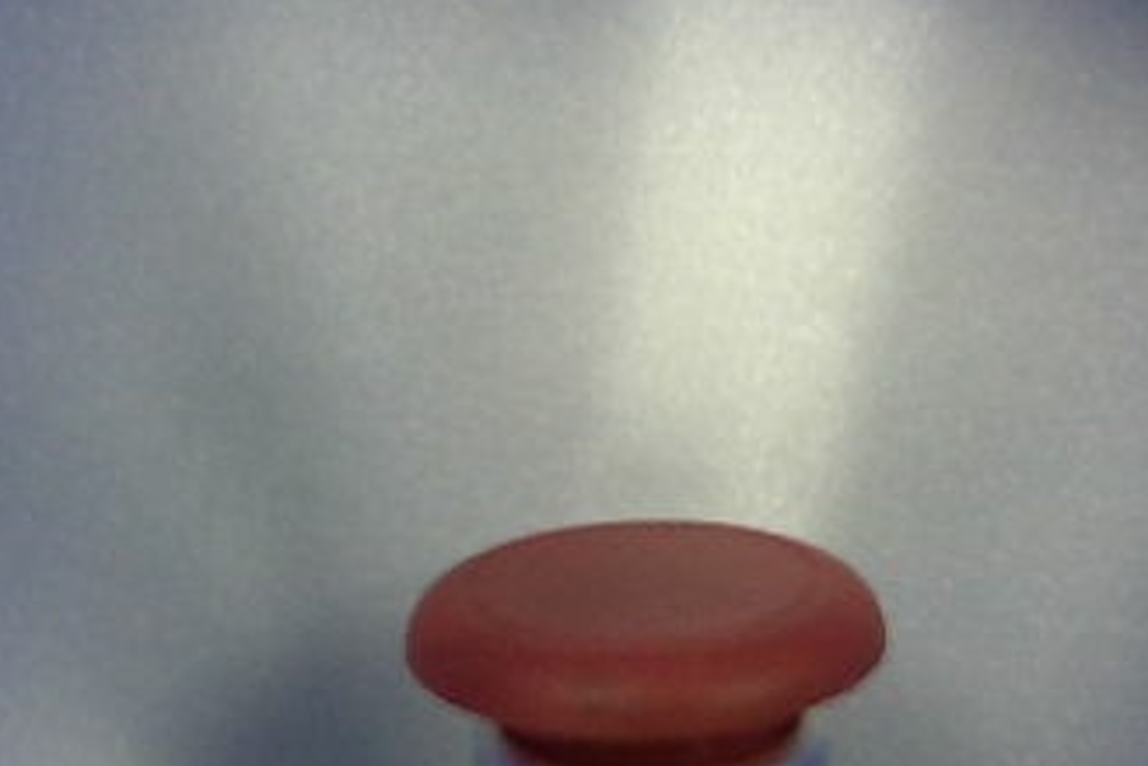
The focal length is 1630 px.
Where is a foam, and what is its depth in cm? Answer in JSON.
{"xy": [379, 208], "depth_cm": 15.9}
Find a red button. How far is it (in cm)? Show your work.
Position in the image: (642, 652)
Edge pixels: (411, 652), (880, 652)
Span in the image = 880 - 411 = 469 px
True span ~ 3.9 cm
Distance = focal length * true span / span in the image = 1630 * 3.9 / 469 = 13.6 cm
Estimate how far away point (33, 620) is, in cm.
16.7
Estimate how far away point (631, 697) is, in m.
0.126
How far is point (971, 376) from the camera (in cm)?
16.2
